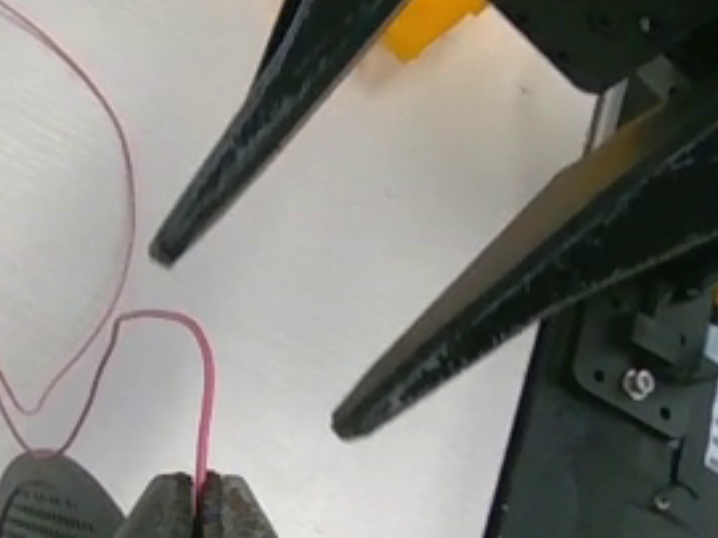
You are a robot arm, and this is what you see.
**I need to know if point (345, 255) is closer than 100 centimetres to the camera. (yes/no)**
Yes

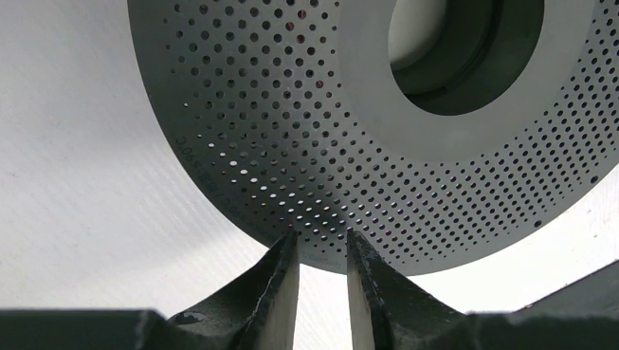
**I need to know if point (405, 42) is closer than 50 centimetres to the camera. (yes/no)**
Yes

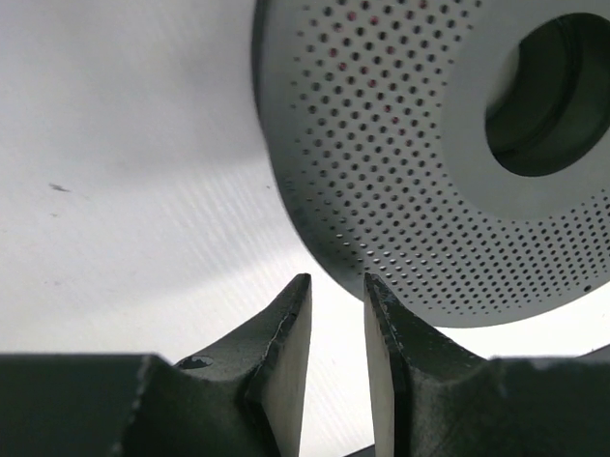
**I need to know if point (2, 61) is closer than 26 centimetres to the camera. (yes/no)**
Yes

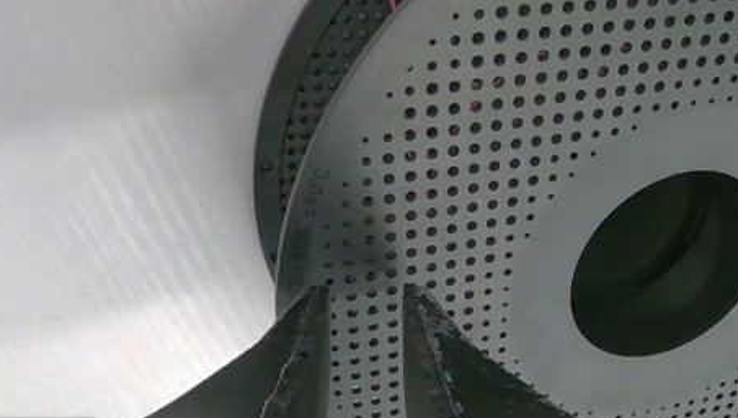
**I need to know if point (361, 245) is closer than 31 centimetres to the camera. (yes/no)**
Yes

